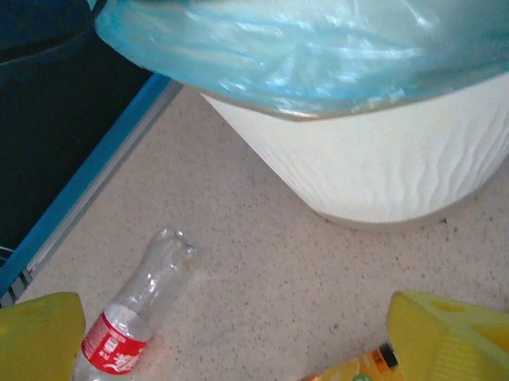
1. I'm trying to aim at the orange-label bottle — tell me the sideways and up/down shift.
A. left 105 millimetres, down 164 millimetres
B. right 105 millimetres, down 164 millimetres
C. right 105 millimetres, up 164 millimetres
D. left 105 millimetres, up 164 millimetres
B. right 105 millimetres, down 164 millimetres
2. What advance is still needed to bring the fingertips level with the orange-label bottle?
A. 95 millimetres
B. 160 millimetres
A. 95 millimetres
